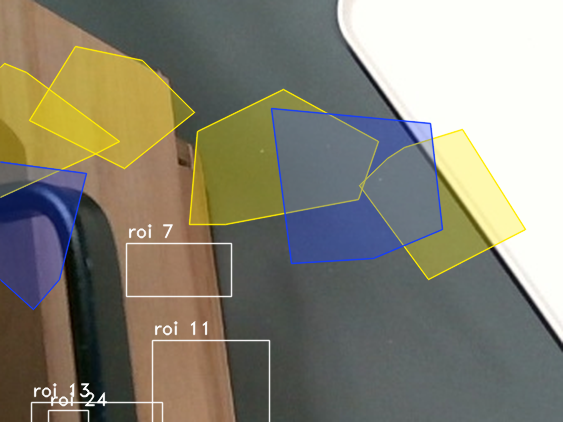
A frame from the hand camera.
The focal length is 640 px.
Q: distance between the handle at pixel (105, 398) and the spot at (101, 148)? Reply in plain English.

approx 11.1 cm

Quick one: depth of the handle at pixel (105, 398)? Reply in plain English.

The depth is 13.7 cm.

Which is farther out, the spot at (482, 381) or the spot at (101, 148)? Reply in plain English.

That's the spot at (482, 381).

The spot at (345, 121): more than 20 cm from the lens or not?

Yes.

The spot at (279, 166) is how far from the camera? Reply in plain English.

I'd say 42.8 cm.

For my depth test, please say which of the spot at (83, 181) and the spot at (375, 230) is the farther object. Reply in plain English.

The spot at (375, 230) is further.

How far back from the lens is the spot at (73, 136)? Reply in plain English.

That's 21.5 cm.

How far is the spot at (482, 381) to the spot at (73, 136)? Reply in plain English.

roughly 27.6 cm

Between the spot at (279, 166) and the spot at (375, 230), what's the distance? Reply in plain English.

Estimated: 7.8 cm.

